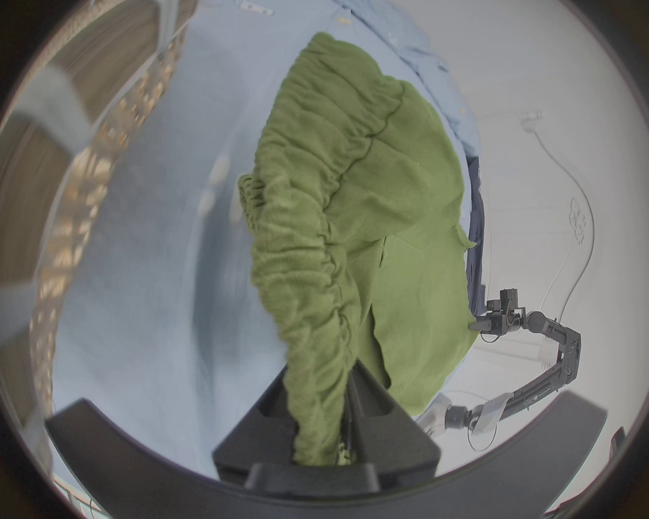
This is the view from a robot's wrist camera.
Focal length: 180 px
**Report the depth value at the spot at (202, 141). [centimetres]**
Estimated at 7 centimetres.

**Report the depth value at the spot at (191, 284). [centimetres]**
Estimated at 8 centimetres.

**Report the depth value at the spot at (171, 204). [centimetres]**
Estimated at 7 centimetres.

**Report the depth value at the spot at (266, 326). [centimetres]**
Estimated at 10 centimetres.

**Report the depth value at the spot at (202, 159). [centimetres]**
Estimated at 7 centimetres.

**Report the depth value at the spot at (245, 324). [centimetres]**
Estimated at 10 centimetres.

